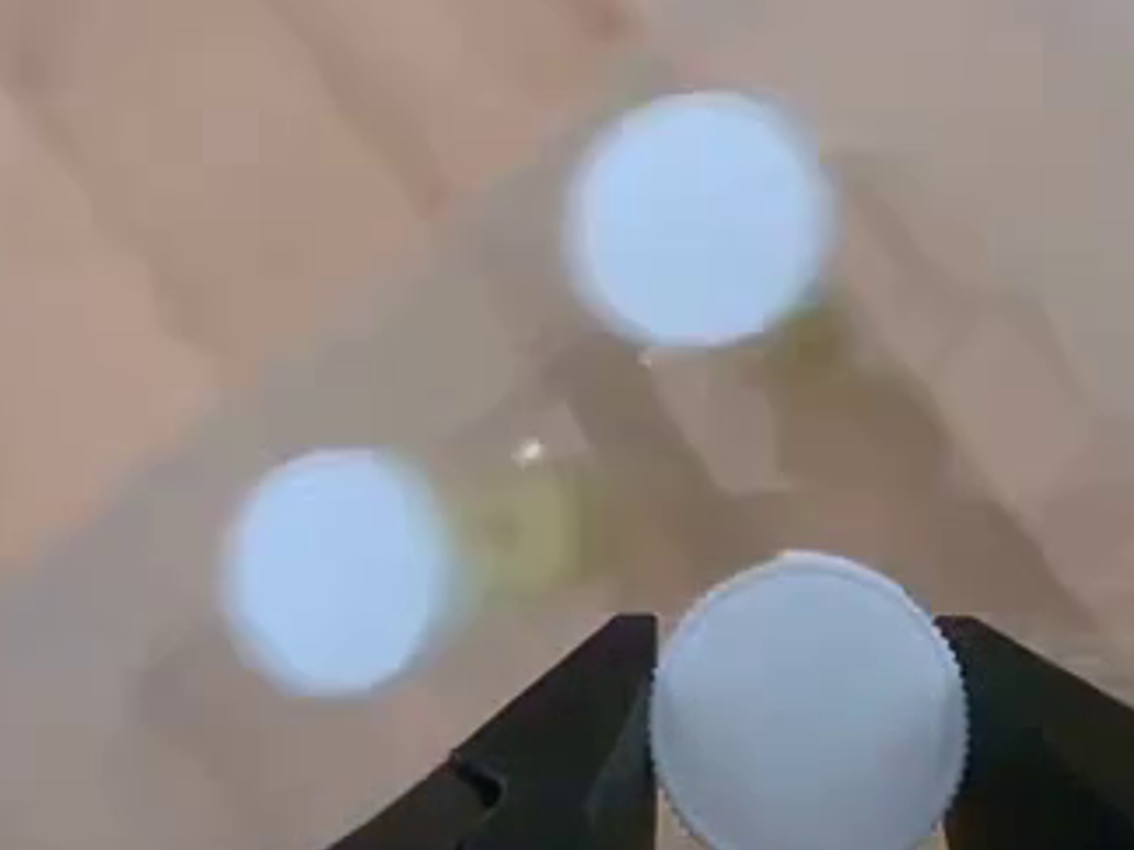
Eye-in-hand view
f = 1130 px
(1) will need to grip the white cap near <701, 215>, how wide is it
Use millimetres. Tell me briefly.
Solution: Something like 27 mm.
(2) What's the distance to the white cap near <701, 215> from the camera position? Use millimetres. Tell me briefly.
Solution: Its depth is about 114 mm.
